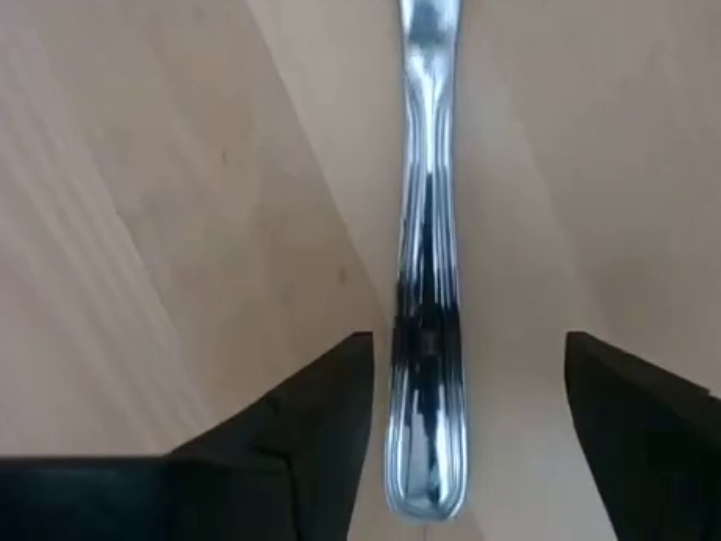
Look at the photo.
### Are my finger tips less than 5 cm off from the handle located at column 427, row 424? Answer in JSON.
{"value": true}

